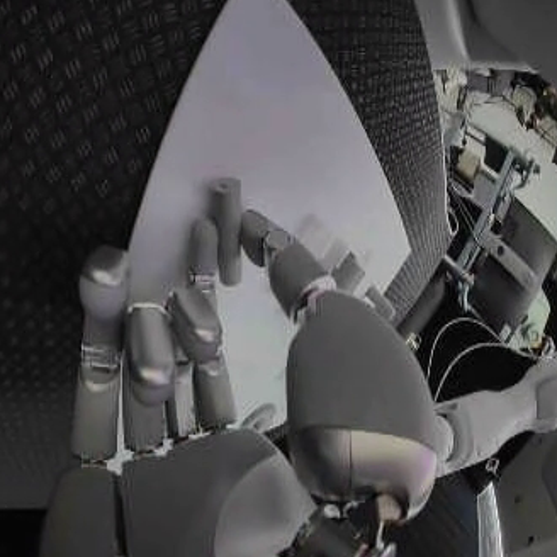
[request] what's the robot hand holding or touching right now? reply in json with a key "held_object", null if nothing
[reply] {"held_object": "small grey cylinder"}
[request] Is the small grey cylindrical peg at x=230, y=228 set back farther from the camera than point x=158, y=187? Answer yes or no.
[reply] Yes
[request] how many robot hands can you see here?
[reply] there's just one robot hand.
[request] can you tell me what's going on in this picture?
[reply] a grey robotic hand is pinching a small object over a pale, pointed surface, with dark textured material around it and a cluttered work area with cables off to the right.
